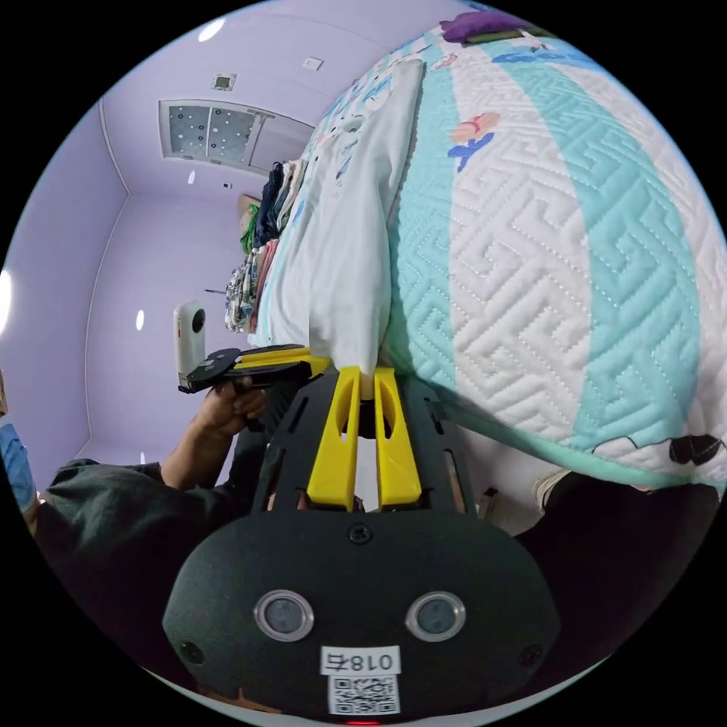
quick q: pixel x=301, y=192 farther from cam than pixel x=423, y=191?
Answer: yes
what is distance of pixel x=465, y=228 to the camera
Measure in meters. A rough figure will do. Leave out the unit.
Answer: 0.10
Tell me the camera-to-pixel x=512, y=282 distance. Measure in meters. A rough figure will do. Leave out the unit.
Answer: 0.08
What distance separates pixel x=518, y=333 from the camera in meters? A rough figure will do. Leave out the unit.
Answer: 0.09
